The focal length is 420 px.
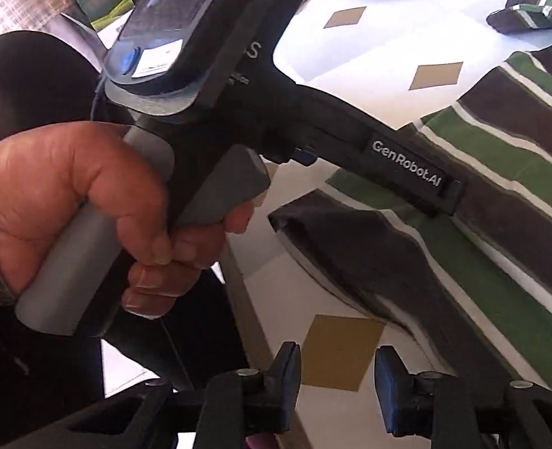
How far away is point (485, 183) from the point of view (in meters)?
0.222

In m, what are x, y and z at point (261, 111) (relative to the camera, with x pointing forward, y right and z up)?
(0.149, -0.006, 0.041)

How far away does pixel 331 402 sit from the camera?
194 millimetres

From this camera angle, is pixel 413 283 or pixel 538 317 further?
pixel 413 283

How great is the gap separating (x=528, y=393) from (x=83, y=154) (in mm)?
154

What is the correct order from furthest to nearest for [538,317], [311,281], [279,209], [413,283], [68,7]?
[68,7] → [279,209] → [311,281] → [413,283] → [538,317]

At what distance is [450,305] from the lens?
189mm

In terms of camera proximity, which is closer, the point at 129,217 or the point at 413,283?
the point at 129,217

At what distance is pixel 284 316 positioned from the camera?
24.2 cm

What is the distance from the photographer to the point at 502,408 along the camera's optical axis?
0.246ft

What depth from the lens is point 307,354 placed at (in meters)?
0.219

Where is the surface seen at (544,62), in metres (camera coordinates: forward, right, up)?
(0.268, 0.209, 0.137)

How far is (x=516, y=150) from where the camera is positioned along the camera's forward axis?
225 mm

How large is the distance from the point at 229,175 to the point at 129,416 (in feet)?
0.417

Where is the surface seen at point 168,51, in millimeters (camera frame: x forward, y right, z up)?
(127, -37, 57)

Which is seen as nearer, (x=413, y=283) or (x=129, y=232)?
(x=129, y=232)

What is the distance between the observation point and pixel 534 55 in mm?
278

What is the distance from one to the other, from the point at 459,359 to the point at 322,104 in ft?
0.415

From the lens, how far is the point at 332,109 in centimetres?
15.2

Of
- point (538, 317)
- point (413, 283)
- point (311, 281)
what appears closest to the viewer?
point (538, 317)

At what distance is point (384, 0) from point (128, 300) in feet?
1.496

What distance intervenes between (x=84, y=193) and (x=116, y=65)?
0.181 ft
